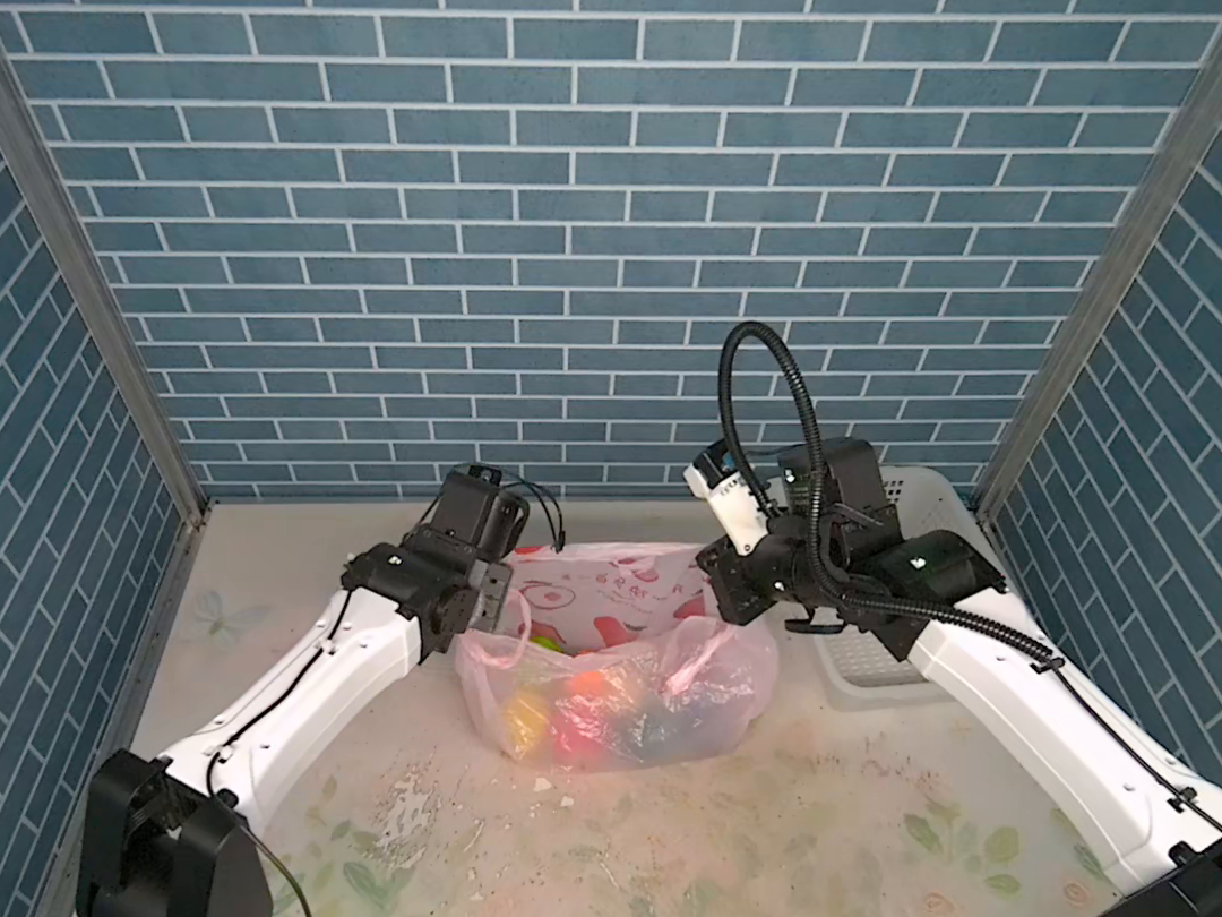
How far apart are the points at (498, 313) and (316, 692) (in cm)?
65.9
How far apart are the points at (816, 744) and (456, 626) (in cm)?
54.8
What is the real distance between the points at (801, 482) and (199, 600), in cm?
85.6
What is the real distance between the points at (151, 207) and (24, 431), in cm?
28.6
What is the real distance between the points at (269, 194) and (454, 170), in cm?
20.8
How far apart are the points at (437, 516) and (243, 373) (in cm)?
60.0
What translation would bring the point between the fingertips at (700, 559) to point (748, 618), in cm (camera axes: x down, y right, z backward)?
5.2, 2.5, 9.3
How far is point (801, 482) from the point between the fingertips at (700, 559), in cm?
20.6
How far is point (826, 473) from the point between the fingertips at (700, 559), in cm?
22.7
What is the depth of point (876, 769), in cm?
97.1
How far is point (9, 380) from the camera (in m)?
0.867
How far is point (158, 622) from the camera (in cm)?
117.0
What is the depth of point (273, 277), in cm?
99.9
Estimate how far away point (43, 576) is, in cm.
92.2
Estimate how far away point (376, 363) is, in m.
1.098
